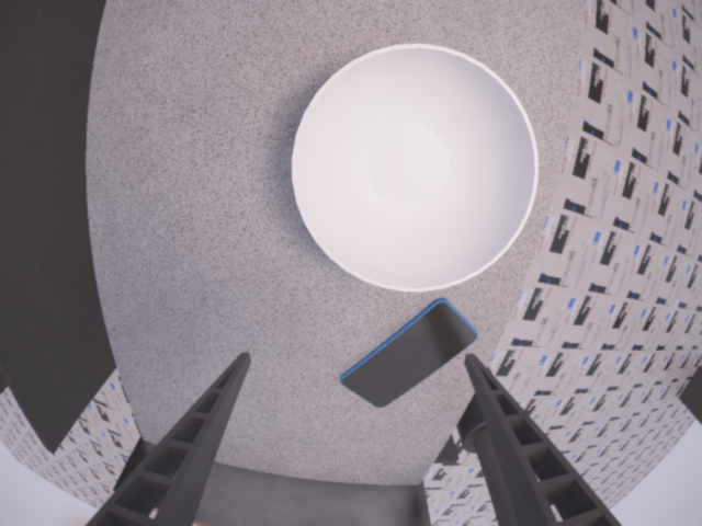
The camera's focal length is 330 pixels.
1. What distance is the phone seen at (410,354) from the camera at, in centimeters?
34.9 cm
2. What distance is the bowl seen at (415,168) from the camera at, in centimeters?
27.6 cm
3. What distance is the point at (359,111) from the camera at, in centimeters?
24.6 cm
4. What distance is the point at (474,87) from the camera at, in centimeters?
21.6 cm
